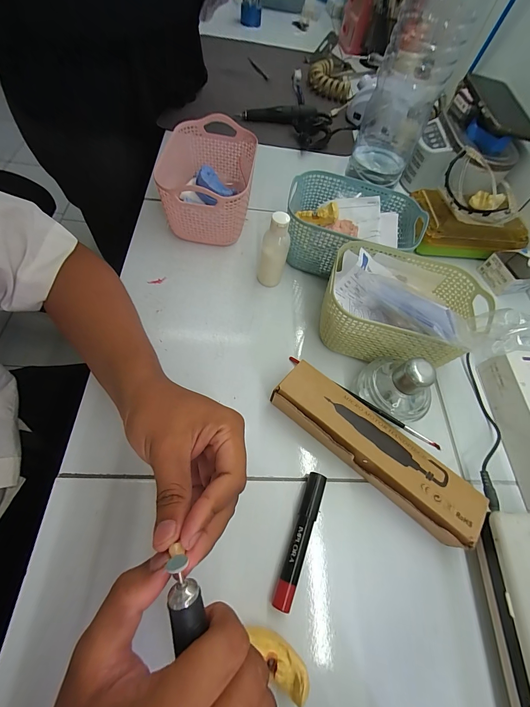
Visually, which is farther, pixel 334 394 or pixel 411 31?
pixel 411 31

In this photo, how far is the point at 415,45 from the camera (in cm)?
37.5

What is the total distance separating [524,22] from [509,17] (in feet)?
0.139

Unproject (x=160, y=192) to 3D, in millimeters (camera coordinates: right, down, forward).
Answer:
(-130, -202, 375)

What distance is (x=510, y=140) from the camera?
45.4cm

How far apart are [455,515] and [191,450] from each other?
0.236 meters

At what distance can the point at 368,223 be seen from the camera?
424mm

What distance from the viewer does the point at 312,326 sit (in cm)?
38.9

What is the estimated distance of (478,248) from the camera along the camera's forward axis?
1.519 ft

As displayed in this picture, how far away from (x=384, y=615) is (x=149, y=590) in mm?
219

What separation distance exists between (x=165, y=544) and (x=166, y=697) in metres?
0.058

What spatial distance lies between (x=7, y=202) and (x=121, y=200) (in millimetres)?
475

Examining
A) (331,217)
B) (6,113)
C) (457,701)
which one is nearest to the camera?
(457,701)

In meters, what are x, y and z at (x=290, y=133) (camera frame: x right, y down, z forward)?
(0.052, -0.455, 0.620)

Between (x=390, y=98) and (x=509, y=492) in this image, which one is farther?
(x=390, y=98)

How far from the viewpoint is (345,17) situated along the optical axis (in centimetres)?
86.3

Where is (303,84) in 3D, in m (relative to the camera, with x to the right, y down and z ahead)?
(0.094, -0.654, 0.728)

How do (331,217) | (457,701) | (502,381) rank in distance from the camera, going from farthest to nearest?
1. (331,217)
2. (502,381)
3. (457,701)

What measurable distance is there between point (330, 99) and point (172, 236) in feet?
1.883

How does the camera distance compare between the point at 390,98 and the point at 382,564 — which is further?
the point at 390,98

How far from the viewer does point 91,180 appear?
65.9 cm

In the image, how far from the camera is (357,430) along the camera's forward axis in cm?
29.0

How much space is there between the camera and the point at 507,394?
0.341 metres
